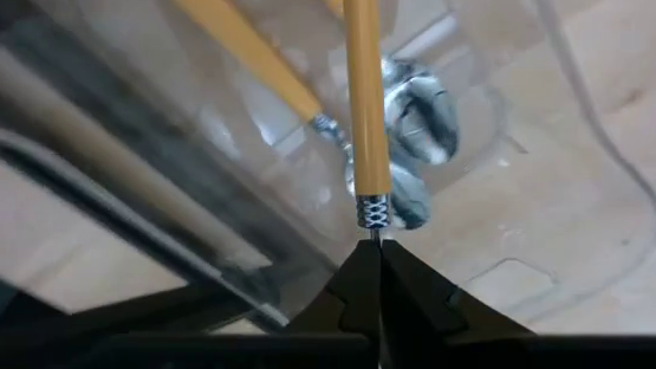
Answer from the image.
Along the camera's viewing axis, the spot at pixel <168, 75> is 20.0 cm out.
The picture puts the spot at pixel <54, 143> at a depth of 21.4 cm.
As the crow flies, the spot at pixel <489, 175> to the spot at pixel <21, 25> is 28.0 cm.
